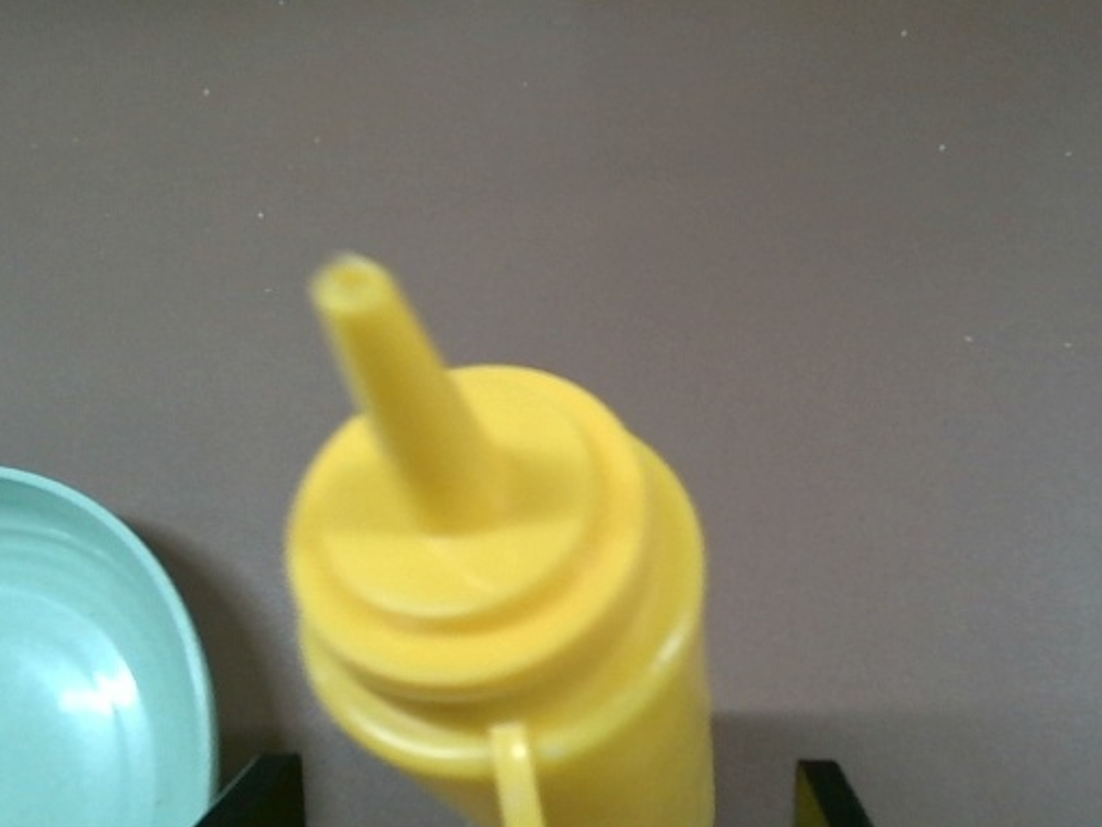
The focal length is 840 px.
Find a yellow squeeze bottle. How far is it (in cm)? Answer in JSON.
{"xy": [493, 549], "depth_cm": 8.0}
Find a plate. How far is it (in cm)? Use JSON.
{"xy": [68, 737], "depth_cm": 22.7}
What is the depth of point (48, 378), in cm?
28.0
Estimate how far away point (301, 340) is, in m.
0.27
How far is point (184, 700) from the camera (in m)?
0.21
